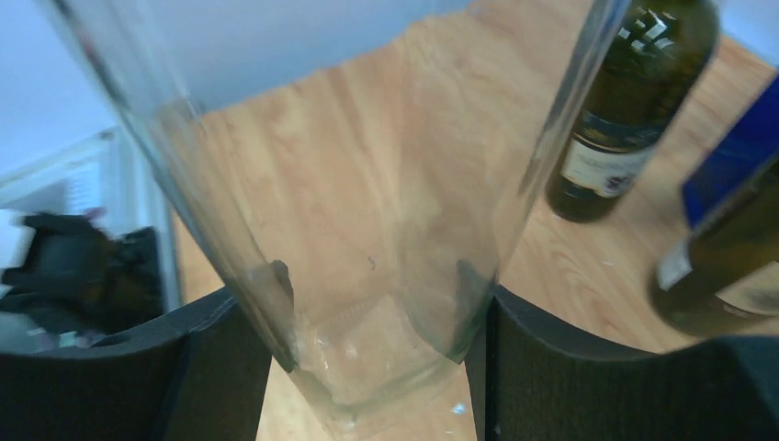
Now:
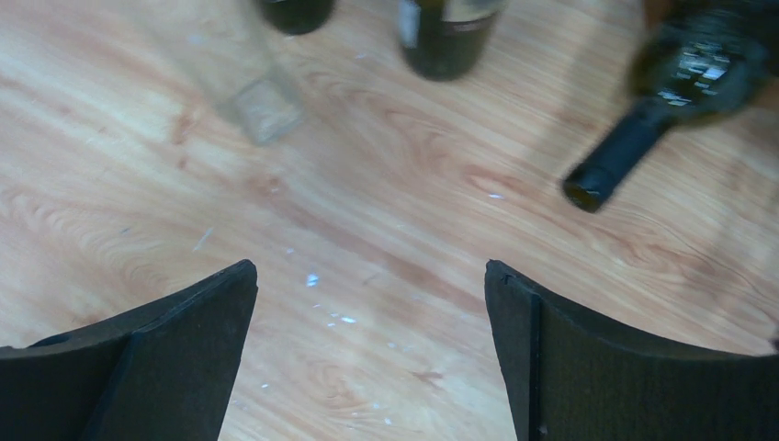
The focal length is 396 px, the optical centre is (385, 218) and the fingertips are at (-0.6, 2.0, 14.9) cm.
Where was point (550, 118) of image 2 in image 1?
out of view
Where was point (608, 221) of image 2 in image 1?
out of view
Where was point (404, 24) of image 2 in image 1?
[669, 272]
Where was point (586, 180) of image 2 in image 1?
out of view
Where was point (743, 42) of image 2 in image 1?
out of view
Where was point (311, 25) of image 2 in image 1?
[578, 217]
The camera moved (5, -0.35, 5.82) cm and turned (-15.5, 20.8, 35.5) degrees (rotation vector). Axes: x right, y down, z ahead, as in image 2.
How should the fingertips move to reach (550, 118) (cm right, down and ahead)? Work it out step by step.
Match in image 1: out of view, so can't triangulate
Depth by eye ≈ 32.8 cm
Right of the camera = (x - centre x) * depth / focal length = (550 - 385) * 32.8 / 396 = 13.7 cm
Down from the camera = (y - centre y) * depth / focal length = (118 - 218) * 32.8 / 396 = -8.3 cm
From the fingertips = (right, down, depth) - fingertips = (13.7, -8.3, 32.8) - (-0.6, 2.0, 14.9) = (14.3, -10.3, 17.9) cm
If I closed now, would that point be between the fingertips? no
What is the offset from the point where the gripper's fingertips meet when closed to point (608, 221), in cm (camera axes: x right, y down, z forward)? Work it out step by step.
Match in image 1: out of view, so can't triangulate
Depth by eye ≈ 31.4 cm
Right of the camera = (x - centre x) * depth / focal length = (608 - 385) * 31.4 / 396 = 17.7 cm
Down from the camera = (y - centre y) * depth / focal length = (221 - 218) * 31.4 / 396 = 0.2 cm
From the fingertips = (right, down, depth) - fingertips = (17.7, 0.2, 31.4) - (-0.6, 2.0, 14.9) = (18.3, -1.8, 16.5) cm
If I closed now, would that point be between the fingertips? no
